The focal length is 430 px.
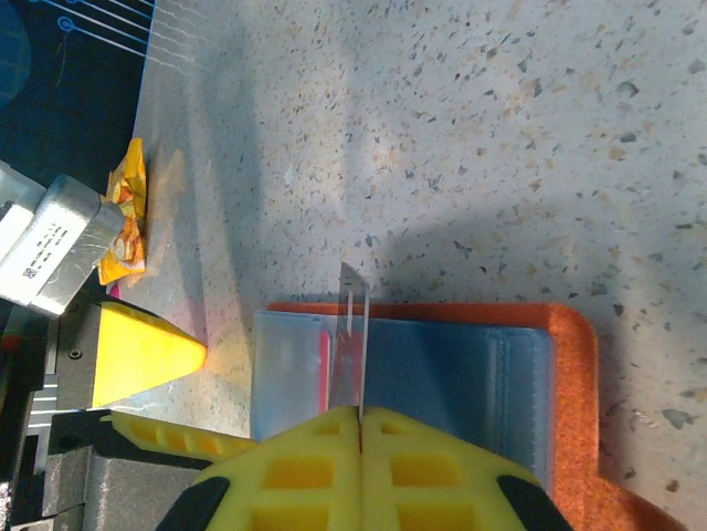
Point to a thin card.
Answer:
(356, 332)

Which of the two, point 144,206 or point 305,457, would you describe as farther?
point 144,206

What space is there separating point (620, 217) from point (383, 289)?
2.82 inches

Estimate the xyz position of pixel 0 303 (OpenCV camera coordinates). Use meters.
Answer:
(-0.153, 0.015, 0.185)

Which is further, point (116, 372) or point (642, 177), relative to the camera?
point (116, 372)

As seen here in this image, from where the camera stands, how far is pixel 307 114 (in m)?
0.197

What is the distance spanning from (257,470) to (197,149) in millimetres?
305

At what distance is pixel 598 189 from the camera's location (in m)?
0.092

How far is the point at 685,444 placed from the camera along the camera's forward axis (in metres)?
0.074

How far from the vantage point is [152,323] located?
0.241m

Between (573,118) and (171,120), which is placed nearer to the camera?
(573,118)

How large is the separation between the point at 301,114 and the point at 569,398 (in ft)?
0.548

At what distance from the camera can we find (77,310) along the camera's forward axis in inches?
8.47

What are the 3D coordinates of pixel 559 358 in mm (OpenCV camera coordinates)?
(41, 18, 87)

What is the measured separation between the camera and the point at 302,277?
0.596 feet

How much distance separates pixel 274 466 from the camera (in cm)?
7.0

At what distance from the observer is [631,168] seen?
0.087m

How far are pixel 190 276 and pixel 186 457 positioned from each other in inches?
6.96
